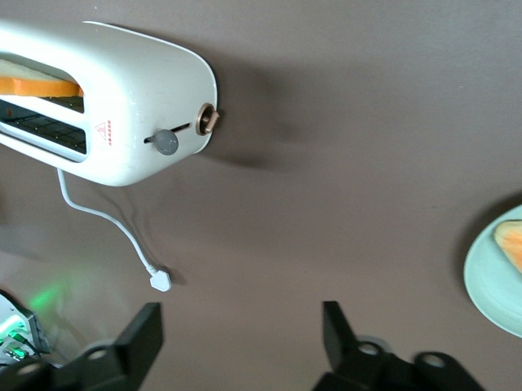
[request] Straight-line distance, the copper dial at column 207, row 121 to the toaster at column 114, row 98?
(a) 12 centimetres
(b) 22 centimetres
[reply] a
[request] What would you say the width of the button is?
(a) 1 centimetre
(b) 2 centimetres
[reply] b
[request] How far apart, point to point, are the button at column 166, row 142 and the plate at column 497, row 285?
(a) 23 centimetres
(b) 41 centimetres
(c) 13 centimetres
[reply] b
